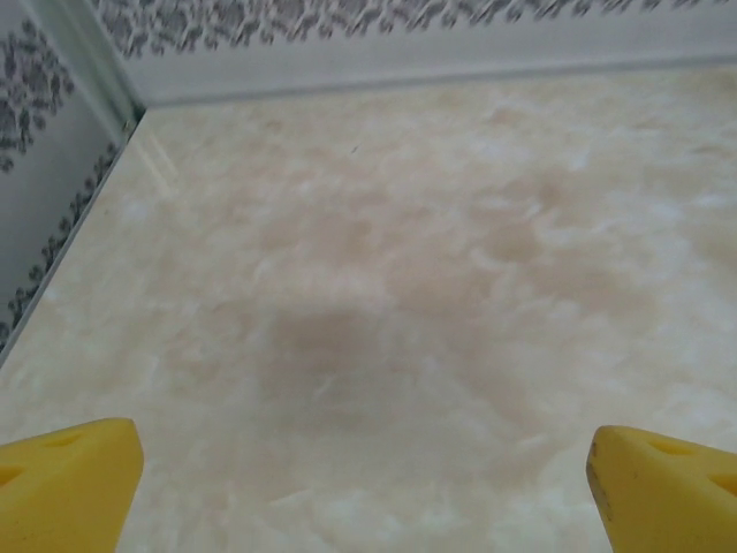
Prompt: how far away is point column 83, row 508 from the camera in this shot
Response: 0.078 m

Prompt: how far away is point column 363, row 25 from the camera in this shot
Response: 0.437 m

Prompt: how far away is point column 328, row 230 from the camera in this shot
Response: 0.345 m

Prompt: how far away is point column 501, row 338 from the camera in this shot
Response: 0.274 m

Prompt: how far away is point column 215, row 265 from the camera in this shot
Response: 0.339 m

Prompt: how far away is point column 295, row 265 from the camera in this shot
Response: 0.329 m

